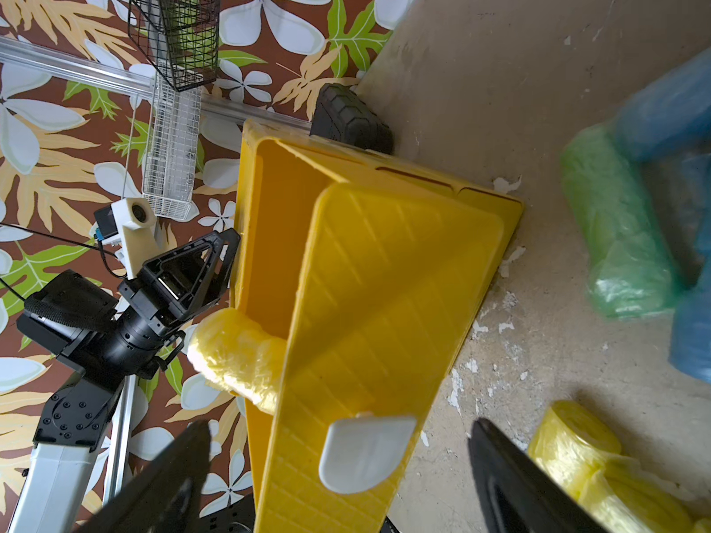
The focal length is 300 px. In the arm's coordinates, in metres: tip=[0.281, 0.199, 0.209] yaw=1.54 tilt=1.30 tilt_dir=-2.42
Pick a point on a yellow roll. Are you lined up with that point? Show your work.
Yellow roll: pixel (237, 356)
Where the gripper would land if lowered straight down: (677, 410)
Error right in the image ≈ -0.094 m
Error up in the image ≈ 0.025 m
Image right, in the arm's axes = (cos(yaw), sin(yaw)) = (cos(1.54), sin(1.54)) = (0.031, 1.000)
Image up, in the arm's axes = (-sin(yaw), cos(yaw)) = (-1.000, 0.031)
Move = error right × image right + error up × image up = -0.094 × (0.031, 1.000) + 0.025 × (-1.000, 0.031) = (-0.028, -0.093) m
Goal = tip + move = (0.281, 0.199) + (-0.028, -0.093) = (0.253, 0.106) m
Distance to move = √((-0.028)² + (-0.093)²) = 0.097 m
Lined up (within 0.02 m)? 0.097 ≥ 0.02, so no
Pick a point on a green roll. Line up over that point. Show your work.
Green roll: pixel (634, 276)
Where the gripper would land if lowered straight down: (677, 410)
Error right in the image ≈ 0.013 m (as if seen from straight overhead; perspective puts the point's pixel left of the landing spot)
Error up in the image ≈ 0.064 m
Image right, in the arm's axes = (cos(yaw), sin(yaw)) = (cos(1.54), sin(1.54)) = (0.031, 1.000)
Image up, in the arm's axes = (-sin(yaw), cos(yaw)) = (-1.000, 0.031)
Move = error right × image right + error up × image up = 0.013 × (0.031, 1.000) + 0.064 × (-1.000, 0.031) = (-0.064, 0.015) m
Goal = tip + move = (0.281, 0.199) + (-0.064, 0.015) = (0.217, 0.214) m
Distance to move = √((-0.064)² + 0.015²) = 0.066 m
Lined up before the move (within 0.02 m)? 0.066 ≥ 0.02, so no
